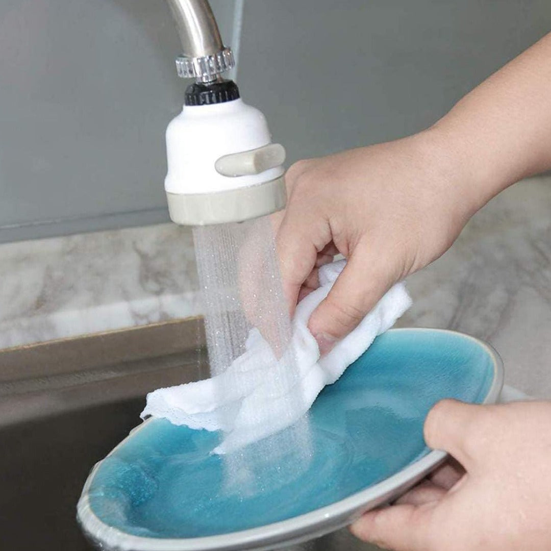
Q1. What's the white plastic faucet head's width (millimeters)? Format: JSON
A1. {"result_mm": 53}

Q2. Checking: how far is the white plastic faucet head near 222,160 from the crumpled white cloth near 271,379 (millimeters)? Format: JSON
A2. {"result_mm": 178}

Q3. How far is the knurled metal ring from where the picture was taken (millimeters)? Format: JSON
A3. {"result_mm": 656}

